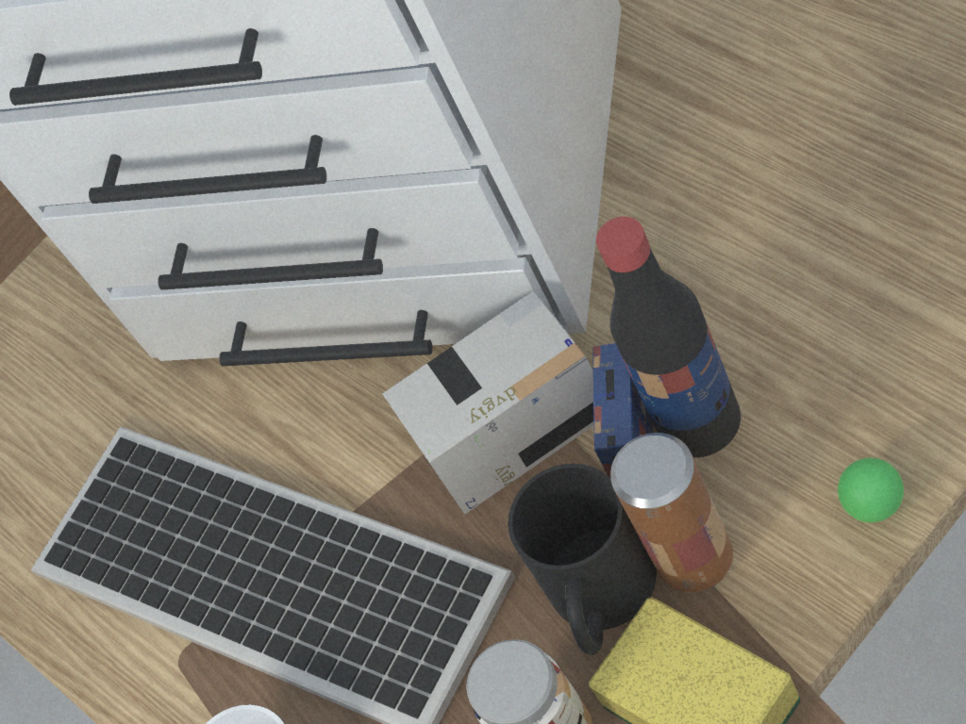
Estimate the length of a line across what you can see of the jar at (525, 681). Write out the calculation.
Actual size ≈ 6.3 cm
Edge pixels: (467, 681), (568, 681)
Size in pixels = 568 − 467 = 101 px
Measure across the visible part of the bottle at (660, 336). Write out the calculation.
Actual size ≈ 5.9 cm
Edge pixels: (620, 353), (705, 319)
Size in pixels = √((705 − 620)² + (353 − 319)²) = 92 px
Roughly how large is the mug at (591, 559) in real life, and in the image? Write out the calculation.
Actual size ≈ 12.0 cm
Edge pixels: (537, 474), (630, 619)
Size in pixels = √((630 − 537)² + (619 − 474)²) = 172 px
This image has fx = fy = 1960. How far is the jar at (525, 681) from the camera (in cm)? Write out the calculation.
Depth = focal length × actual size / size in pixels = 1960 × 6.3 / 101 = 122.3 cm
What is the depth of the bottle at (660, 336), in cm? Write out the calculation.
Depth = focal length × actual size / size in pixels = 1960 × 5.9 / 92 = 125.7 cm
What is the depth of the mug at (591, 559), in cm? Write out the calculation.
Depth = focal length × actual size / size in pixels = 1960 × 12.0 / 172 = 136.7 cm
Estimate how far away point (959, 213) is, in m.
1.41
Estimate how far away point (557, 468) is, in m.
1.28
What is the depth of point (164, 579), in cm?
143.0
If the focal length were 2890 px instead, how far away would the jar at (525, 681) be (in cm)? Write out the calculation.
Depth = focal length × actual size / size in pixels = 2890 × 6.3 / 101 = 180.3 cm
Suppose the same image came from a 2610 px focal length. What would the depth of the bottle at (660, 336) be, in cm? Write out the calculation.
Depth = focal length × actual size / size in pixels = 2610 × 5.9 / 92 = 167.4 cm
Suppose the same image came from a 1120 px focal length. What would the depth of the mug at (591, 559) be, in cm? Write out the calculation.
Depth = focal length × actual size / size in pixels = 1120 × 12.0 / 172 = 78.1 cm
